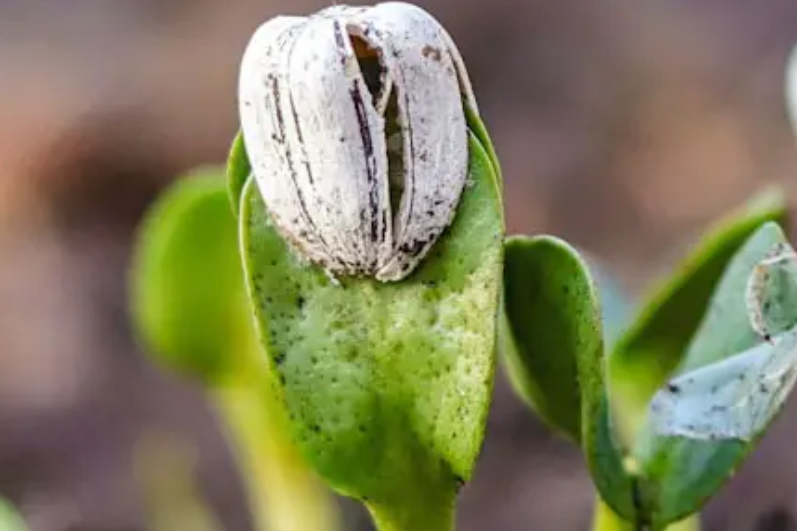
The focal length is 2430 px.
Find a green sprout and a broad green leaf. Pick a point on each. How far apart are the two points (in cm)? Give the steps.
Green sprout: at (379, 288), depth: about 10.5 cm
Broad green leaf: at (385, 349), depth: about 10.5 cm
Offset across the image: about 0.3 cm
Depth offset = 10.5 - 10.5 = 0.0 cm
Straight-line distance = sqrt(offset across the image^2 + depth offset^2) = sqrt(0.3^2 + 0.0^2) = 0.3 cm
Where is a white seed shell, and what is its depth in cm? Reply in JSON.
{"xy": [352, 136], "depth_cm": 10.1}
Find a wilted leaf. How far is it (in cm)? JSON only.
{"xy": [731, 375], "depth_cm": 10.6}
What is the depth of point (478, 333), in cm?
10.3
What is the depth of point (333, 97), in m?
0.100
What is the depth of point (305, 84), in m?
0.100
